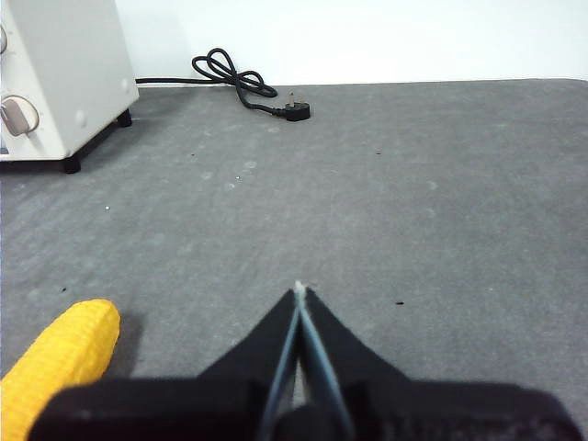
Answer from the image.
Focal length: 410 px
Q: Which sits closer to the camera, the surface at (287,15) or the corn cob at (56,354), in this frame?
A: the corn cob at (56,354)
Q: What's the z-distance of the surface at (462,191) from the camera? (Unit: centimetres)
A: 41.0 centimetres
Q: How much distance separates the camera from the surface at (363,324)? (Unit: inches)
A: 10.8 inches
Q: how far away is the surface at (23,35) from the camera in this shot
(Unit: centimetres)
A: 37.7 centimetres
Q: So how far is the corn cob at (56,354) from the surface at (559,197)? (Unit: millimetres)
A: 422 millimetres
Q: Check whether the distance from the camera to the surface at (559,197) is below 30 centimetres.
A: no
